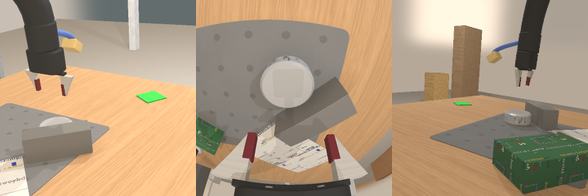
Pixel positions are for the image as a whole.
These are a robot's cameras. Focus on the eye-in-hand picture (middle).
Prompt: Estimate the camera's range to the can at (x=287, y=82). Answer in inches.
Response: The depth is 7.0 inches.

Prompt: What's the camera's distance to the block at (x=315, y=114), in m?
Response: Approximately 0.183 metres.

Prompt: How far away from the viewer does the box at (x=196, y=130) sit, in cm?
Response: 23.6 centimetres, roughly.

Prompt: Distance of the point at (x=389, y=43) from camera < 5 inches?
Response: no

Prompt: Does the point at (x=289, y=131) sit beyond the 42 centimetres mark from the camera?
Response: no

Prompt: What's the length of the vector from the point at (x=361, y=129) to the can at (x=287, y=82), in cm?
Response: I'd say 27.7 centimetres.

